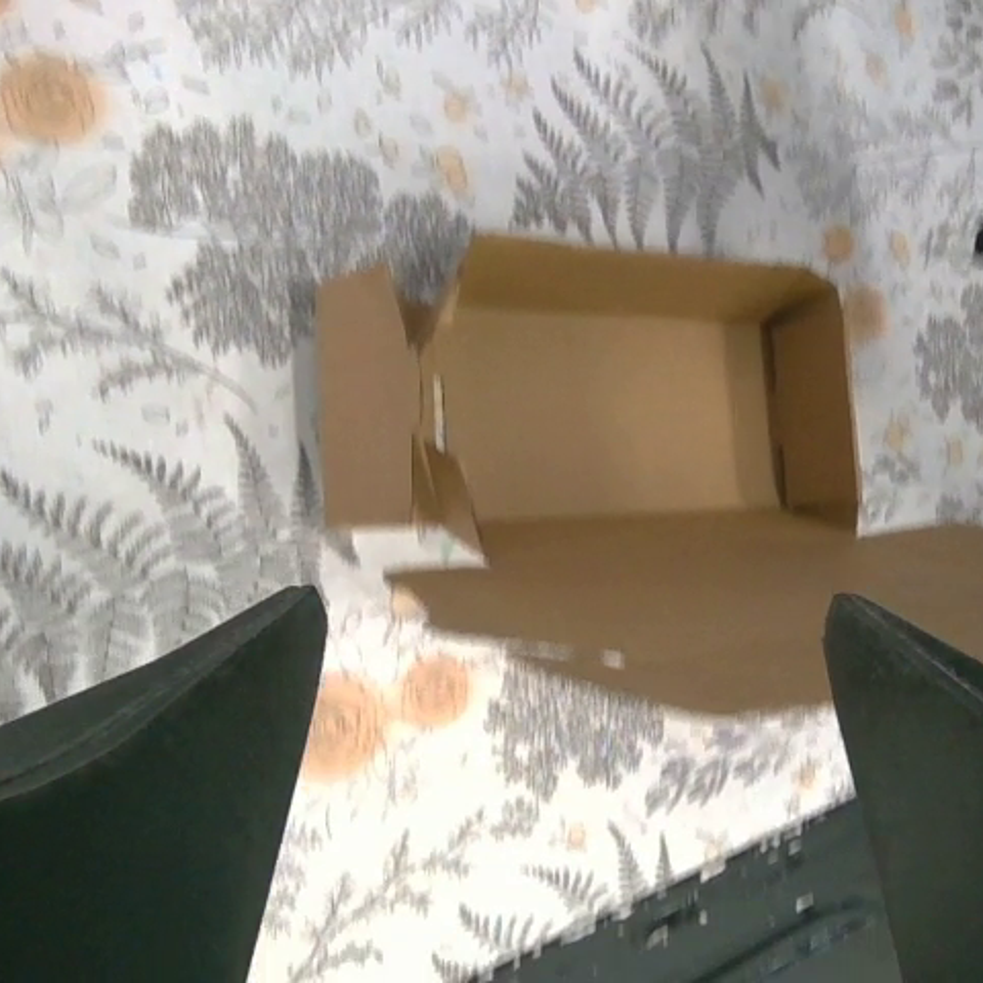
- Should the gripper move right or left so that it ends up closer to the flowered table cover at pixel [54, 189]?
- Left.
- For the flowered table cover at pixel [54, 189] to reach the box at pixel [590, 414], which vertical direction in the image does it need to move?
- Down.
- Answer right or left: where is the box at pixel [590, 414] relative to the flowered table cover at pixel [54, 189] in the photo?
- Right.
